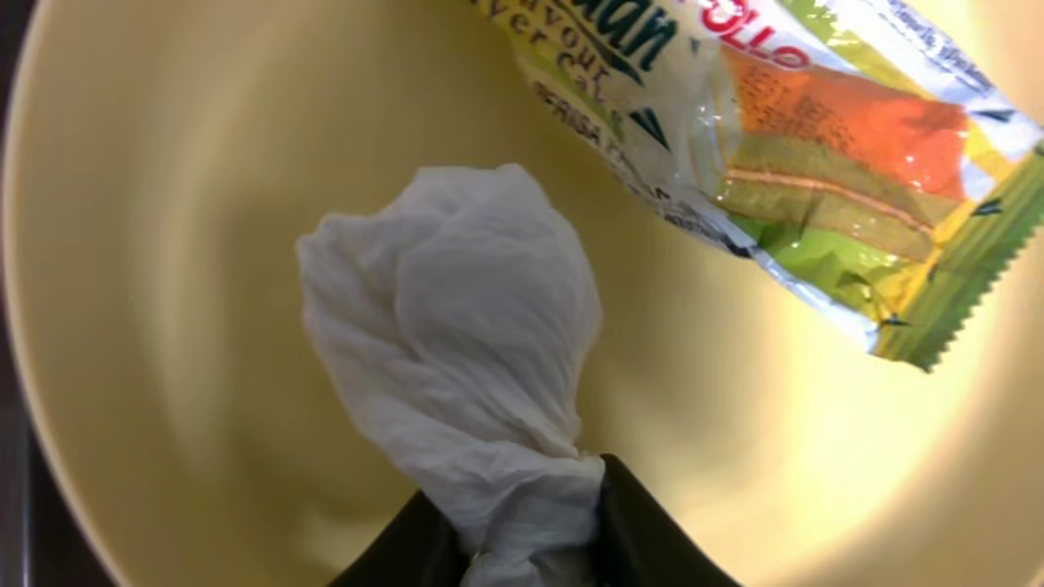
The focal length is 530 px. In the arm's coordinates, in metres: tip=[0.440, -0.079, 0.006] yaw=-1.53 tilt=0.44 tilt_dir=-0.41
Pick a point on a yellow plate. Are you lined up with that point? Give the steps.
Yellow plate: pixel (225, 116)
Spot straight below the gripper: (521, 482)
Error right in the picture ≈ -0.047 m
Error up in the picture ≈ 0.062 m
Picture right, in the arm's axes = (cos(yaw), sin(yaw)) = (cos(-1.53), sin(-1.53)) = (0.041, -0.999)
Picture up, in the arm's axes = (-sin(yaw), cos(yaw)) = (0.999, 0.041)
Move = error right × picture right + error up × picture up = -0.047 × (0.041, -0.999) + 0.062 × (0.999, 0.041) = (0.060, 0.049) m
New position = tip + move = (0.440, -0.079) + (0.060, 0.049) = (0.500, -0.030) m
Distance to move = √(0.060² + 0.049²) = 0.077 m
Lined up (within 0.02 m)? 0.077 ≥ 0.02, so no
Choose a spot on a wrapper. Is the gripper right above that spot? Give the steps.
Wrapper: pixel (806, 129)
Spot straight below the gripper: (521, 482)
Error right in the picture ≈ 0.049 m
Error up in the picture ≈ 0.063 m
Picture right, in the arm's axes = (cos(yaw), sin(yaw)) = (cos(-1.53), sin(-1.53)) = (0.041, -0.999)
Picture up, in the arm's axes = (-sin(yaw), cos(yaw)) = (0.999, 0.041)
Move = error right × picture right + error up × picture up = 0.049 × (0.041, -0.999) + 0.063 × (0.999, 0.041) = (0.065, -0.046) m
New position = tip + move = (0.440, -0.079) + (0.065, -0.046) = (0.505, -0.125) m
Distance to move = √(0.065² + (-0.046)²) = 0.080 m
Lined up (within 0.02 m)? 0.080 ≥ 0.02, so no
